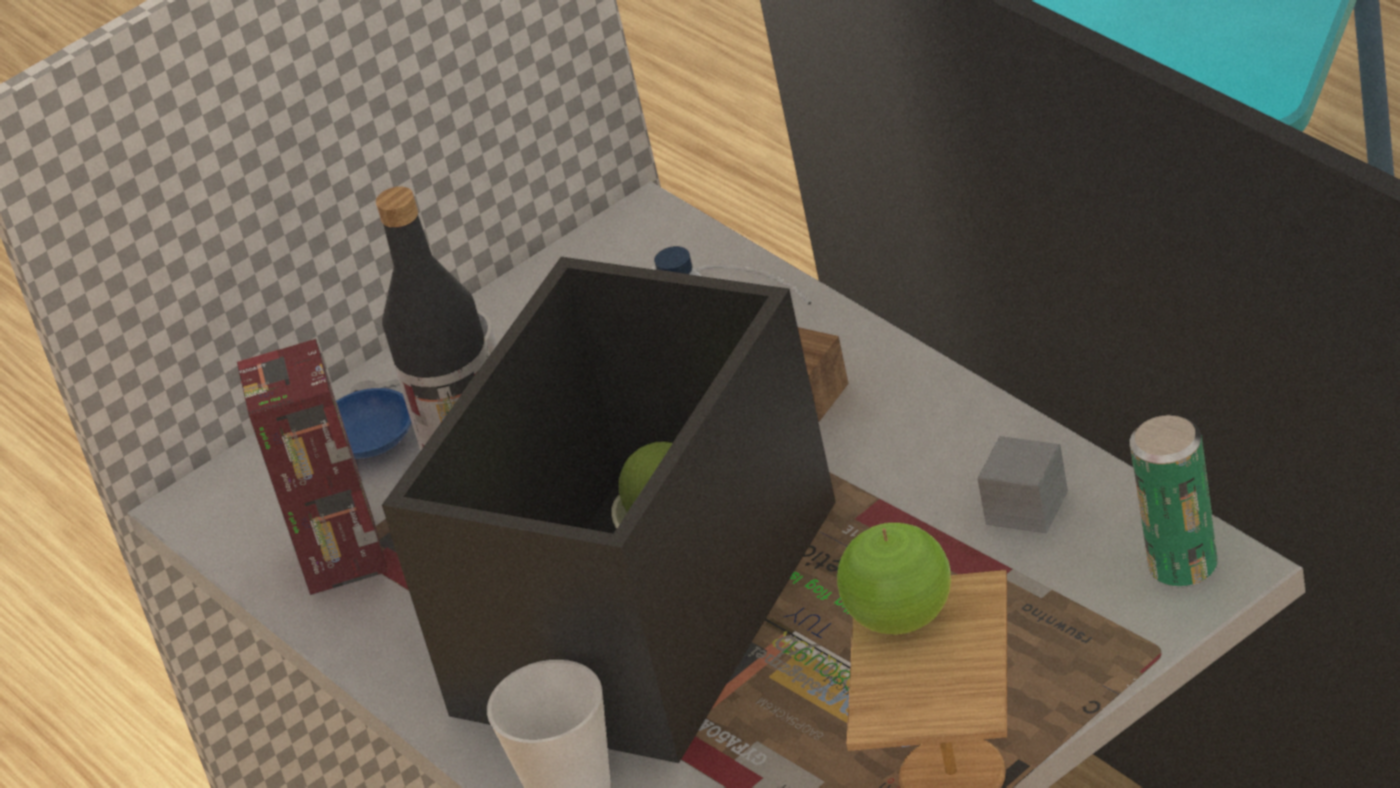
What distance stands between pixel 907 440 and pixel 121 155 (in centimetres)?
67.5

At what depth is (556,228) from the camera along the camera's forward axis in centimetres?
333.6

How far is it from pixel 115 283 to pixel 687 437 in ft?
1.885

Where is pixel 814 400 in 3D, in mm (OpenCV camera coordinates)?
(94, 5, 3060)

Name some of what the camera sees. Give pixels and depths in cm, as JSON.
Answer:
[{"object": "can", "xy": [1174, 501], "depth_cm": 278.2}, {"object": "bowl", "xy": [374, 420], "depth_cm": 317.9}]

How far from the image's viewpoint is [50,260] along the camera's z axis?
118.06 inches

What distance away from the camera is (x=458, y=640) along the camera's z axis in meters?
2.813

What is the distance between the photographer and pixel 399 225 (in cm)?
290.1

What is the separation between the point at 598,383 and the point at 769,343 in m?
0.216

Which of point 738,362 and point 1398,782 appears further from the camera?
point 1398,782

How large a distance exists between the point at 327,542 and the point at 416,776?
57.1 centimetres

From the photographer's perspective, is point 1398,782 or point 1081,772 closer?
point 1398,782

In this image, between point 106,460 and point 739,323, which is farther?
point 106,460

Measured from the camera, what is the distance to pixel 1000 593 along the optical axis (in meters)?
2.688

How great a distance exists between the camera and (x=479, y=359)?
117.37 inches

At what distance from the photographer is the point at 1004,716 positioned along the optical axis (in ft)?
8.503

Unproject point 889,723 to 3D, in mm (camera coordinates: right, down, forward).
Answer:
(132, 230, 2607)

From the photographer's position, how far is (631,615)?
270.4 cm
